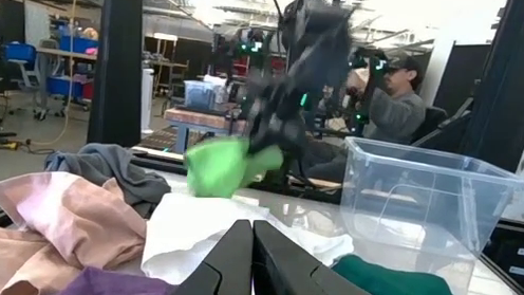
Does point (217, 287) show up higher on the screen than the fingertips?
no
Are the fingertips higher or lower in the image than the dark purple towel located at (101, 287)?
higher
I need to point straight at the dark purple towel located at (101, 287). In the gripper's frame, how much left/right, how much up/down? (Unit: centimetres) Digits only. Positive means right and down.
-11.4, 13.2
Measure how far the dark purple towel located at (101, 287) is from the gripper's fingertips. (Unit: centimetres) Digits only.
22.8
